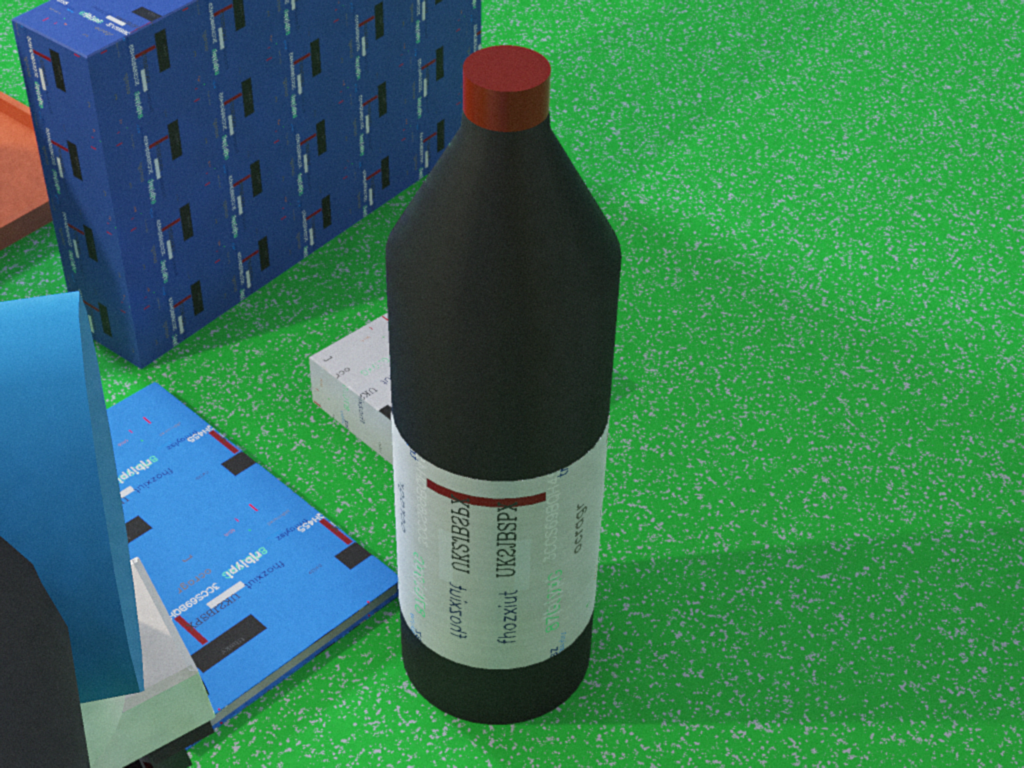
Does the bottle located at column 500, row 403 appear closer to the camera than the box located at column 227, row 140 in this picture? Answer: Yes.
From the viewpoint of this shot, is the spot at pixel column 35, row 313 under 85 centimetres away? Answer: Yes.
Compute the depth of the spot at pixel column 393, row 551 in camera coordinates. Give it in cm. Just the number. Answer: 81.8
